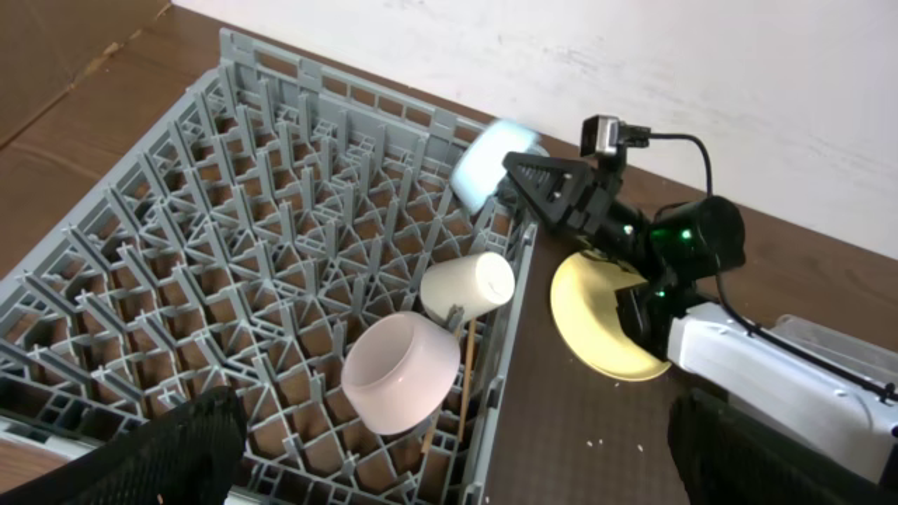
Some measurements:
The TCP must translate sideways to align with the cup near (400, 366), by 44 mm to the left.
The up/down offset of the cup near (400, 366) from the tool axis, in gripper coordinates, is 190 mm down.
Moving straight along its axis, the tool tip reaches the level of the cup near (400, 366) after 241 mm.
